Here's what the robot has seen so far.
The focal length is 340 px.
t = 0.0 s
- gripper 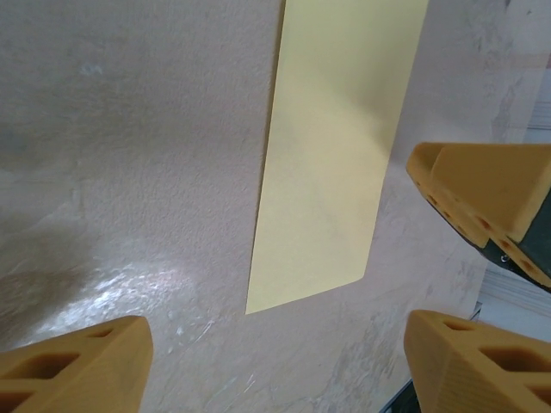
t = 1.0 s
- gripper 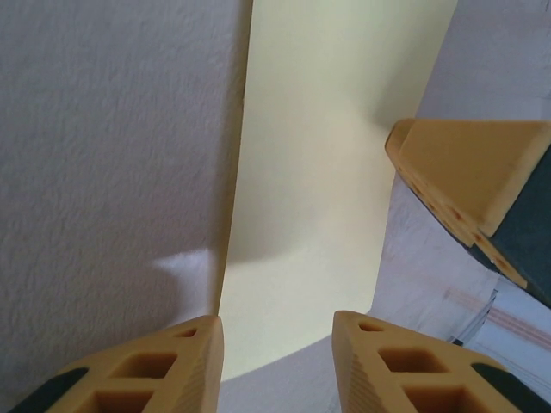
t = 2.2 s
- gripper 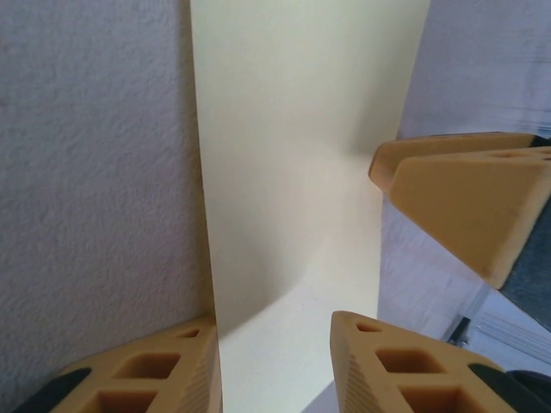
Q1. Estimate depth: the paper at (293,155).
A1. 9.5 centimetres.

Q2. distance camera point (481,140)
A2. 13.2 centimetres.

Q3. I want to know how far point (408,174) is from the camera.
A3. 10.3 centimetres.

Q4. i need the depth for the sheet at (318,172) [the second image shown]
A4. 11.8 centimetres.

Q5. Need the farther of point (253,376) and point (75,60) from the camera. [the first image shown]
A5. Point (253,376).

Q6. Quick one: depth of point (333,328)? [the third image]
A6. 8.8 centimetres.

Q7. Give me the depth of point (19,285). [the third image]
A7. 5.5 centimetres.

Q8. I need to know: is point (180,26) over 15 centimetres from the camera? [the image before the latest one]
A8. No.

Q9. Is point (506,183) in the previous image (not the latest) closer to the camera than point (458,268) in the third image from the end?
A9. Yes.

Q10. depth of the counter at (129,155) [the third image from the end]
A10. 10.2 centimetres.

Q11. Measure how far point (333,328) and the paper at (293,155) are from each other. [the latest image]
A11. 4.8 centimetres.

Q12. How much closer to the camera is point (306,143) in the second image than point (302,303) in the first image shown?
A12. 8.5 centimetres.

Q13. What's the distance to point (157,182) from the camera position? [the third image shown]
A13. 6.8 centimetres.

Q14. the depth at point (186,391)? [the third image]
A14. 5.9 centimetres.

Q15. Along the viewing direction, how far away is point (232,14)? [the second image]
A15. 7.5 centimetres.

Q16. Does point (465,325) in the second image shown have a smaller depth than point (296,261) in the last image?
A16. No.

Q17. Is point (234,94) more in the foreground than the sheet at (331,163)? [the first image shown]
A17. Yes.

